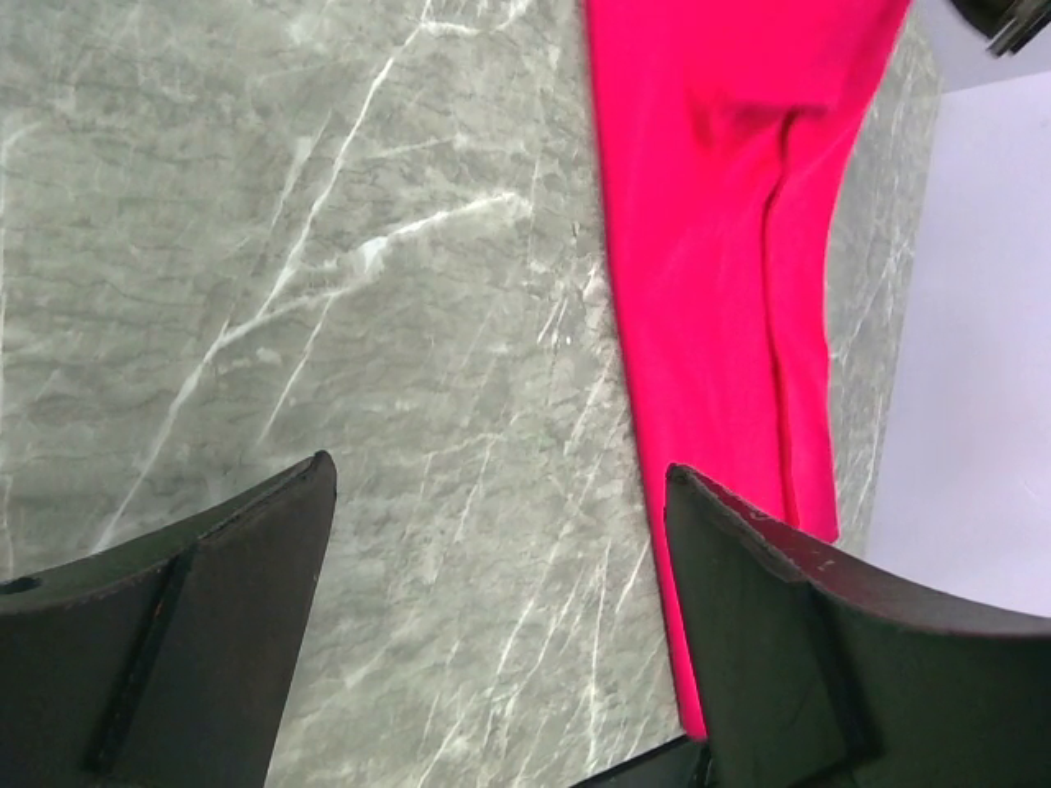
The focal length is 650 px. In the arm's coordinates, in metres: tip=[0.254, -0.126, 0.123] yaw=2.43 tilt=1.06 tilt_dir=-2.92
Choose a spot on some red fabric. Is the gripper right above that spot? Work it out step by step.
Red fabric: pixel (731, 105)
Spot straight below the gripper: (276, 423)
Gap right in the image ≈ 0.293 m
Gap up in the image ≈ 0.178 m
Image right, in the arm's axes = (cos(yaw), sin(yaw)) = (cos(2.43), sin(2.43)) = (-0.757, 0.653)
Image up, in the arm's axes = (-sin(yaw), cos(yaw)) = (-0.653, -0.757)
Move = gap right × image right + gap up × image up = 0.293 × (-0.757, 0.653) + 0.178 × (-0.653, -0.757) = (-0.338, 0.057) m
New position = tip + move = (0.254, -0.126) + (-0.338, 0.057) = (-0.084, -0.069) m
Distance to move = √((-0.338)² + 0.057²) = 0.343 m
Lined up (within 0.02 m)? 0.343 ≥ 0.02, so no
